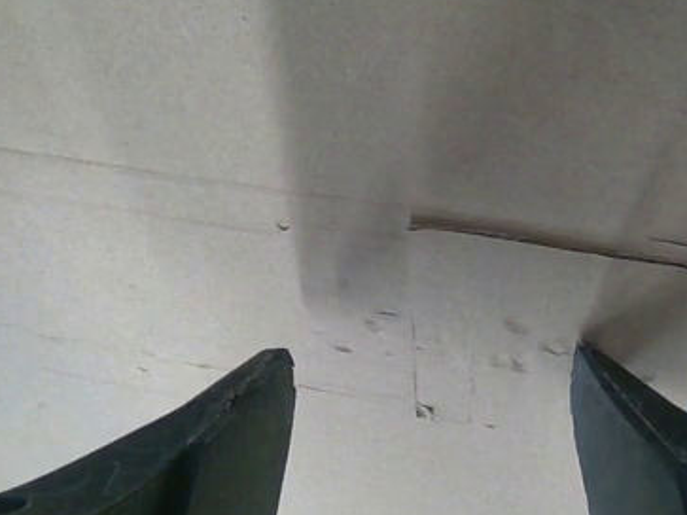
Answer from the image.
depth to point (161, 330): 0.193 m
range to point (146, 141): 0.151 m
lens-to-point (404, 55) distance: 0.118 m
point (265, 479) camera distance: 0.130 m
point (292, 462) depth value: 0.215 m
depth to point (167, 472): 0.088 m
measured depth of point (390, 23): 0.115 m
